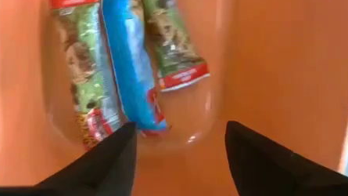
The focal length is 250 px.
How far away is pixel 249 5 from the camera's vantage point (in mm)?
207

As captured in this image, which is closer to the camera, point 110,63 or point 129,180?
point 129,180

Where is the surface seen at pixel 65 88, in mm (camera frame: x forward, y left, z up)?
(197, 87, 8)

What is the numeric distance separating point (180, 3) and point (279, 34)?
3.38 inches

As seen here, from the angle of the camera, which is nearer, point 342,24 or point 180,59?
point 342,24

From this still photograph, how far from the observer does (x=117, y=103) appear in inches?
8.13

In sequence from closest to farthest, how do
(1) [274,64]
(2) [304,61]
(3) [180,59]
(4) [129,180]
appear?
(4) [129,180] → (2) [304,61] → (1) [274,64] → (3) [180,59]

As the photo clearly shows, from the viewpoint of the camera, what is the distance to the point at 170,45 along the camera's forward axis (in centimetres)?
21.3

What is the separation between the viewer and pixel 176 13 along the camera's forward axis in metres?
0.208

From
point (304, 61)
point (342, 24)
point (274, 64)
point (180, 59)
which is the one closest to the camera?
point (342, 24)

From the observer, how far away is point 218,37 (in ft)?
0.779

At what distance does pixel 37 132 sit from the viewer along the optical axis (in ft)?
0.592

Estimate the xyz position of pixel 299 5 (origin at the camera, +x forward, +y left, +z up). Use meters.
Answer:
(0.166, -0.080, 0.059)

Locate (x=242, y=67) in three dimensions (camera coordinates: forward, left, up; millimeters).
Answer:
(222, -58, 27)

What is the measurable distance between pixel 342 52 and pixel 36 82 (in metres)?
0.193

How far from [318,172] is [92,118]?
0.161 metres

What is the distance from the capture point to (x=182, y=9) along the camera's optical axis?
0.722 ft

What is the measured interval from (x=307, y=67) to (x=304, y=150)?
5.2cm

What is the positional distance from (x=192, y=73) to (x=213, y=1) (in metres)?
0.069

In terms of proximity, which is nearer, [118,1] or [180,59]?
[118,1]

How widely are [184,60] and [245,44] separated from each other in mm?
53

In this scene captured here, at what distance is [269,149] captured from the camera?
3.10 inches

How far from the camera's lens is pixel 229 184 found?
20.3cm
